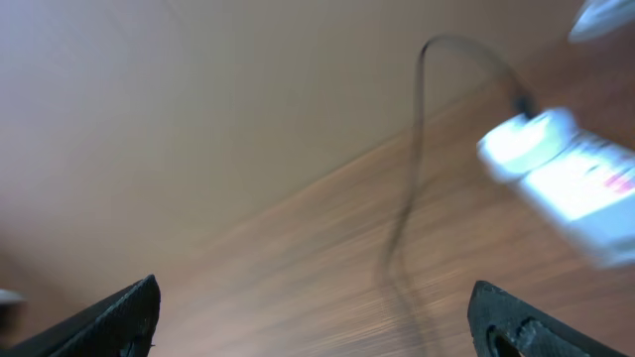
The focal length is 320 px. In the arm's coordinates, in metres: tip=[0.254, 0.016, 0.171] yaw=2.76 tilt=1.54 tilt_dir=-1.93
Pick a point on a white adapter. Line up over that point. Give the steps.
White adapter: pixel (568, 169)
Where the gripper would land: below the image
Error right in the image ≈ 0.161 m
Error up in the image ≈ 0.182 m
Image right, in the arm's axes = (cos(yaw), sin(yaw)) = (cos(2.76), sin(2.76)) = (-0.928, 0.372)
Image up, in the arm's axes = (-sin(yaw), cos(yaw)) = (-0.372, -0.928)
Move = error right × image right + error up × image up = 0.161 × (-0.928, 0.372) + 0.182 × (-0.372, -0.928) = (-0.217, -0.109) m
New position = tip + move = (0.254, 0.016) + (-0.217, -0.109) = (0.037, -0.093) m
Length of the move = √((-0.217)² + (-0.109)²) = 0.243 m
Already lined up (within 0.02 m)? 0.243 ≥ 0.02, so no
